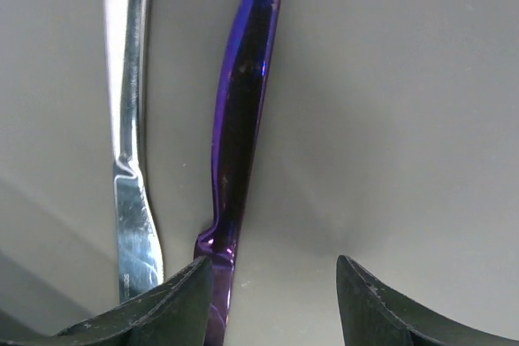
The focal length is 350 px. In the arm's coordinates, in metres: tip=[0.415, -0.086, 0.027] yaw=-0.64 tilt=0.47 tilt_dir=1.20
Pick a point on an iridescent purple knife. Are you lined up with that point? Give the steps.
Iridescent purple knife: pixel (250, 43)
Going straight down, the gripper lands at: (277, 250)
Gap right in the image ≈ -0.009 m
Gap up in the image ≈ 0.084 m
Image right, in the arm's axes = (cos(yaw), sin(yaw)) = (cos(-0.64), sin(-0.64)) = (0.802, -0.597)
Image up, in the arm's axes = (-sin(yaw), cos(yaw)) = (0.597, 0.802)
Move = gap right × image right + gap up × image up = -0.009 × (0.802, -0.597) + 0.084 × (0.597, 0.802) = (0.043, 0.073) m
Goal = tip + move = (0.415, -0.086) + (0.043, 0.073) = (0.458, -0.013) m
Distance to move = √(0.043² + 0.073²) = 0.085 m
Lined up (within 0.02 m)? 0.085 ≥ 0.02, so no
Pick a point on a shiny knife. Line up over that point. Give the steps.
Shiny knife: pixel (140, 258)
Going straight down, the gripper lands at: (277, 250)
Gap right in the image ≈ -0.066 m
Gap up in the image ≈ -0.008 m
Image right, in the arm's axes = (cos(yaw), sin(yaw)) = (cos(-0.64), sin(-0.64)) = (0.802, -0.597)
Image up, in the arm's axes = (-sin(yaw), cos(yaw)) = (0.597, 0.802)
Move = gap right × image right + gap up × image up = -0.066 × (0.802, -0.597) + (-0.008) × (0.597, 0.802) = (-0.058, 0.033) m
Goal = tip + move = (0.415, -0.086) + (-0.058, 0.033) = (0.357, -0.053) m
Distance to move = √((-0.058)² + 0.033²) = 0.067 m
Lined up before moving (within 0.02 m)? 0.067 ≥ 0.02, so no
